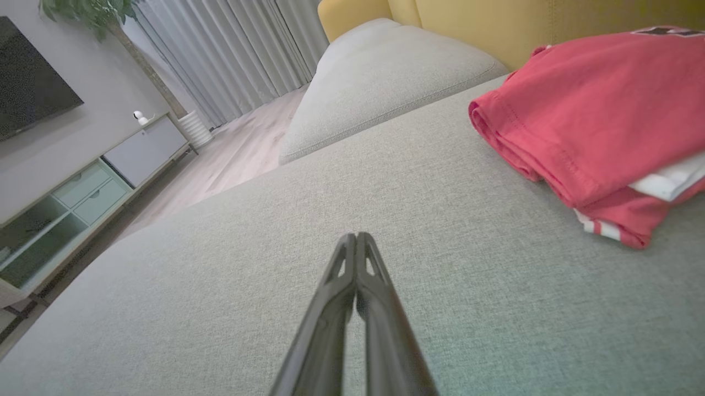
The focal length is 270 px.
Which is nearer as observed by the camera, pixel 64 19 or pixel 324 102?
pixel 324 102

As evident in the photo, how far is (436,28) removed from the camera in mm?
1079

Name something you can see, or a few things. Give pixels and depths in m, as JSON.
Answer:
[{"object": "garment", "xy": [584, 110], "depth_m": 0.179}]

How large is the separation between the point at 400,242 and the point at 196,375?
0.606 ft

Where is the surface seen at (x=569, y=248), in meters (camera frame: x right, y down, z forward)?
(0.128, 0.017, 0.156)

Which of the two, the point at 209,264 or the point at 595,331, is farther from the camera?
the point at 209,264

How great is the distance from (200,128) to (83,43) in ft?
3.989

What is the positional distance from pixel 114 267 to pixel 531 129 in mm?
584

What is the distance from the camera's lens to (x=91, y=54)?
7.888ft

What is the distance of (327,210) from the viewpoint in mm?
274

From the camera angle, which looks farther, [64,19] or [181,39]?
[181,39]

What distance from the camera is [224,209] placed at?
1.295 feet

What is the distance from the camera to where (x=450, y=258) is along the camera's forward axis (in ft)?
0.598

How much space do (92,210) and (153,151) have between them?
82.4 cm

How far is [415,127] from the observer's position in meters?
0.345

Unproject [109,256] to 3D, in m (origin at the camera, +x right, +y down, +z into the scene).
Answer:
(-0.468, 0.070, 0.507)

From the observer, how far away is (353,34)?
6.253ft

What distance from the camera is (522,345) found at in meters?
0.135
